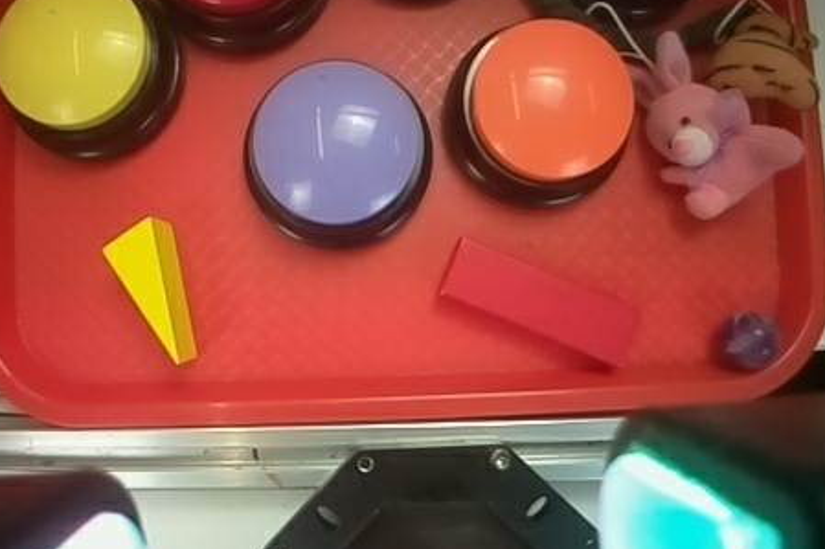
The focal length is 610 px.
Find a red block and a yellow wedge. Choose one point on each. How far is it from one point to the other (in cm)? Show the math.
Red block: at (541, 302), depth ≈ 26.1 cm
Yellow wedge: at (157, 287), depth ≈ 24.7 cm
Gap in the image plane ≈ 16.1 cm
Depth gap = 26.1 - 24.7 = 1.4 cm
Distance = sqrt(gap in the image plane^2 + depth gap^2) = sqrt(16.1^2 + 1.4^2) = 16.2 cm
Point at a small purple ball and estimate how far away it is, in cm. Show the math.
Pixel: (746, 338)
Opposite edges: (717, 341), (781, 341)
Size in the image = 781 - 717 = 64 px
Actual size ≈ 2.8 cm
Distance = focal length * actual size / size in the image = 610 * 2.8 / 64 = 26.7 cm
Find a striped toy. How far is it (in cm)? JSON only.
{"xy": [761, 59], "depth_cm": 25.4}
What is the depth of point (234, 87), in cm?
27.4
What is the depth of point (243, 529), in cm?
26.3
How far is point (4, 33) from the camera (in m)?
0.239
